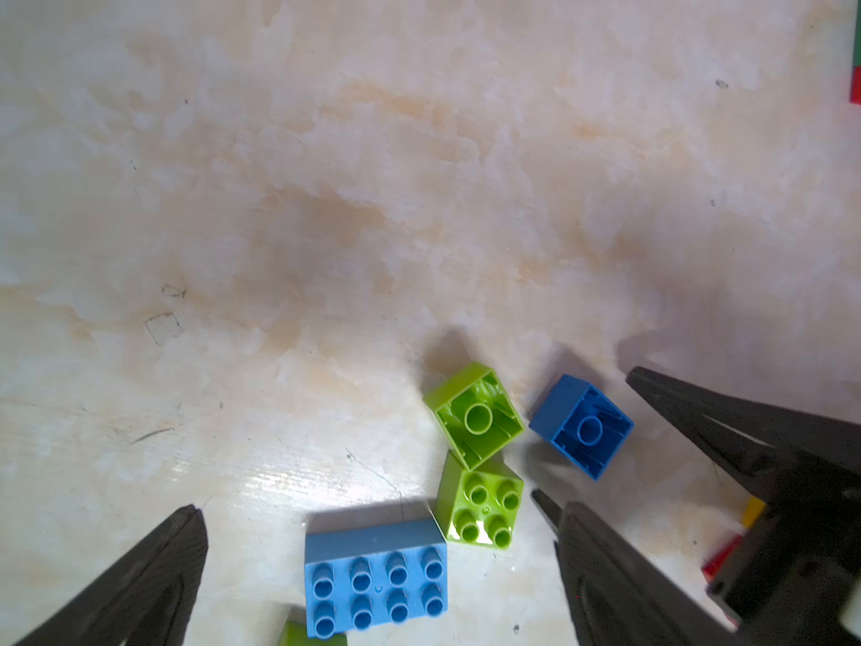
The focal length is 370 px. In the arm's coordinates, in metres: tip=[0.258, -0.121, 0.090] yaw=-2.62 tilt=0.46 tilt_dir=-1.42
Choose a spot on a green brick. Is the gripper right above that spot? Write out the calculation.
Green brick: at (473, 409)
Going straight down, the gripper lands at: (345, 425)
Offset right in the picture ≈ 0.056 m
Offset up in the picture ≈ 0.009 m
Picture right, in the arm's axes = (cos(yaw), sin(yaw)) = (cos(-2.62), sin(-2.62)) = (-0.867, -0.498)
Picture up, in the arm's axes = (-sin(yaw), cos(yaw)) = (0.498, -0.867)
Move = offset right × picture right + offset up × picture up = 0.056 × (-0.867, -0.498) + 0.009 × (0.498, -0.867) = (-0.044, -0.036) m
Target = tip + move = (0.258, -0.121) + (-0.044, -0.036) = (0.214, -0.157) m
Distance to move = √((-0.044)² + (-0.036)²) = 0.057 m
Lined up (within 0.02 m)? 0.057 ≥ 0.02, so no
